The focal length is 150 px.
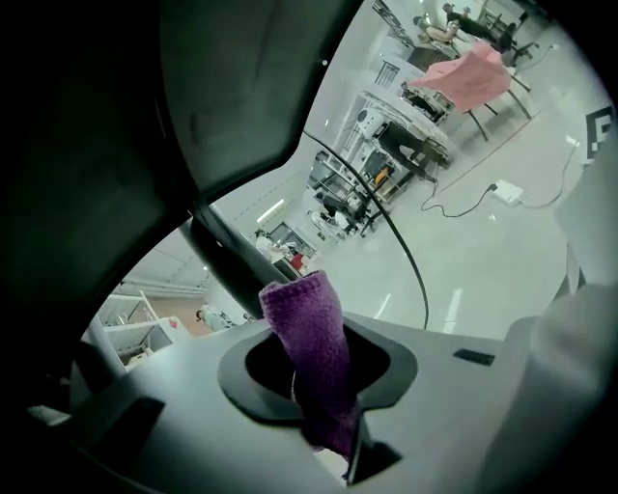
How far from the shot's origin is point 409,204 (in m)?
1.70

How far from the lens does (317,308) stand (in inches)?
3.03

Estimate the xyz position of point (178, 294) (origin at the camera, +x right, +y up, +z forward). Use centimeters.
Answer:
(-395.8, -151.5, 332.2)

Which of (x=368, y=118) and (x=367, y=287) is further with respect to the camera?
(x=368, y=118)

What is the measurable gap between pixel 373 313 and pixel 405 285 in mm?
259

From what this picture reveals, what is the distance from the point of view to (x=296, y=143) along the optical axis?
0.509 ft

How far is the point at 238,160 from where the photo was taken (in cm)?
12.2

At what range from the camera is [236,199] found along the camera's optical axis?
11.939 feet

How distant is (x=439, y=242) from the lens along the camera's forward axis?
2.313 ft

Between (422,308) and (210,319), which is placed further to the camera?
(210,319)

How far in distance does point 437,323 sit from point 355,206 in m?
2.31

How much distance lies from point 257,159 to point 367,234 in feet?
8.98

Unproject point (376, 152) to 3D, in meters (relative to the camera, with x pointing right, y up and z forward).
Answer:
(1.369, 1.939, 2.675)

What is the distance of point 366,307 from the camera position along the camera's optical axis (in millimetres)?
942

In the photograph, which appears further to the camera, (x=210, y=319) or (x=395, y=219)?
(x=210, y=319)

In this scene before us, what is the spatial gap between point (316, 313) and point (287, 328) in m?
0.02

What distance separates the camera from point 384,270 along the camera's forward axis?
1113 millimetres
